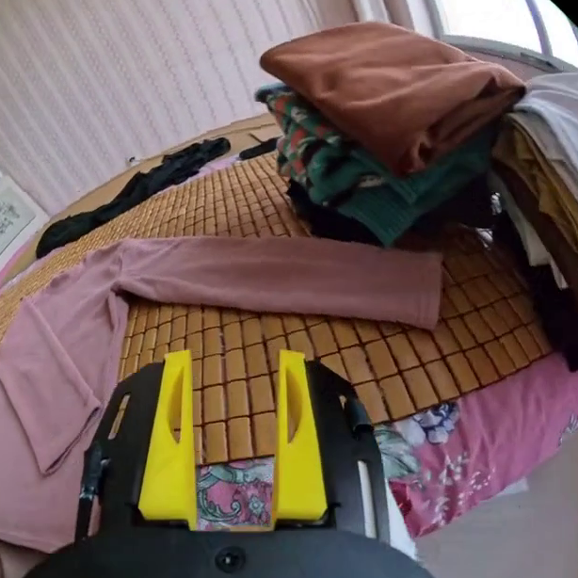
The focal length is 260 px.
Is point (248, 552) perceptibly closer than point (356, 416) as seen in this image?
Yes

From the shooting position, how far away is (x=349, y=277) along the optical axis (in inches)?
12.84

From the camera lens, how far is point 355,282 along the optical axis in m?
0.318

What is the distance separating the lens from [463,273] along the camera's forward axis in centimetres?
30.6

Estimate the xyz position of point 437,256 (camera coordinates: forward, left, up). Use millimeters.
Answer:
(298, -175, 45)

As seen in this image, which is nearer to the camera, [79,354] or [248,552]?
[248,552]

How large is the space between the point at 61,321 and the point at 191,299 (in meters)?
0.317

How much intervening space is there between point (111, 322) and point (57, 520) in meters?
0.307

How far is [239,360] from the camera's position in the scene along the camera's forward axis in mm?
277

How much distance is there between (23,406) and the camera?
25.7 cm

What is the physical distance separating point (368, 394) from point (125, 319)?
0.360m

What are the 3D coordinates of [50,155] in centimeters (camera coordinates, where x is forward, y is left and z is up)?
(125.1, 151.9, 104.8)

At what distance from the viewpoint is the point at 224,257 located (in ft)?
1.353

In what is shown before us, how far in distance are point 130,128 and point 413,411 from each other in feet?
6.559

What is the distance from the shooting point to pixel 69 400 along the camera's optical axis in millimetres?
262

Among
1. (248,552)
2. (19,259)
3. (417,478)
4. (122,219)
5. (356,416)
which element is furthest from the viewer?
(19,259)

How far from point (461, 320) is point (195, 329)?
31.5cm

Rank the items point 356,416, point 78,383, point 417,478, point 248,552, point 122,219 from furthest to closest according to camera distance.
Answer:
point 122,219 → point 78,383 → point 417,478 → point 356,416 → point 248,552

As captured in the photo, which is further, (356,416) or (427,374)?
(427,374)

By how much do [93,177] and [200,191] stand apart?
1.428 metres

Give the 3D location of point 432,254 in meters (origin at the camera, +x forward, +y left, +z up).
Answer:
(0.302, -0.171, 0.047)

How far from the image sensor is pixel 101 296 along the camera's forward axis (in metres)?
0.419

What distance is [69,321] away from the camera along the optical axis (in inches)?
15.52
